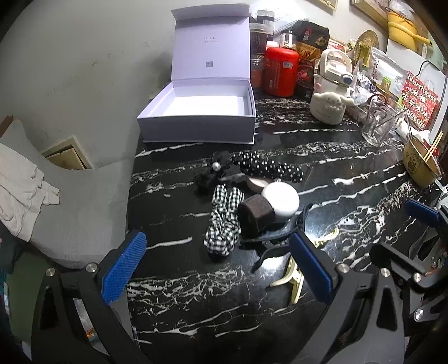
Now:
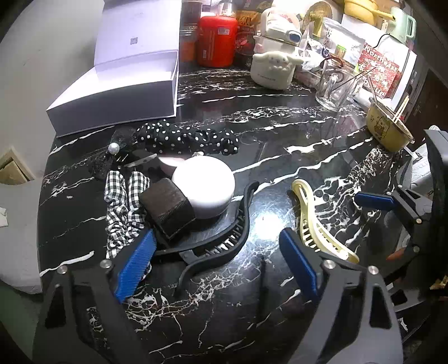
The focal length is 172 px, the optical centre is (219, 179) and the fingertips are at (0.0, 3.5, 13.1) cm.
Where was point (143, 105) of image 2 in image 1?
[228, 132]
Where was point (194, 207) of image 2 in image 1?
[275, 214]
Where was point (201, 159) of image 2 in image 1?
[280, 184]
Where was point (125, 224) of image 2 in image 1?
[223, 220]
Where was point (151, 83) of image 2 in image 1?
[239, 117]
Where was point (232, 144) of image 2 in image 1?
[299, 176]
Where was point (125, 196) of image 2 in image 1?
[226, 202]
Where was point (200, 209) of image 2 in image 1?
[279, 216]
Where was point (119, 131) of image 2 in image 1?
[219, 154]
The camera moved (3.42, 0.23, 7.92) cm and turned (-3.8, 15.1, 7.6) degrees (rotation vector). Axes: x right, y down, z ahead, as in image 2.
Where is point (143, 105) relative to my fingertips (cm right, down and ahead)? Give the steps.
Same point in image 1: (228, 132)
Lens distortion: too large to triangulate
Depth by eye ≈ 20.7 cm
Right of the camera ≈ -10.5 cm
Down from the camera ≈ -10.3 cm
Offset = (right, down, depth) − fingertips = (-10.5, -10.3, 20.7) − (0.0, 3.5, 13.1) = (-10.5, -13.8, 7.6) cm
Would closing now pinch that exact spot? no
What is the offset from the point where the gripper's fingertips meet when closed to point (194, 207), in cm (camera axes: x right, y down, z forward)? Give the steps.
Same point in image 1: (275, 214)
Lens distortion: too large to triangulate
Depth by eye ≈ 11.8 cm
Right of the camera = (x − centre x) × depth / focal length = (194 − 219) × 11.8 / 172 = -1.7 cm
Down from the camera = (y − centre y) × depth / focal length = (207 − 179) × 11.8 / 172 = 1.9 cm
Offset = (right, down, depth) − fingertips = (-1.7, 1.9, 11.8) − (0.0, 3.5, 13.1) = (-1.7, -1.6, -1.3) cm
Would closing now pinch that exact spot? maybe
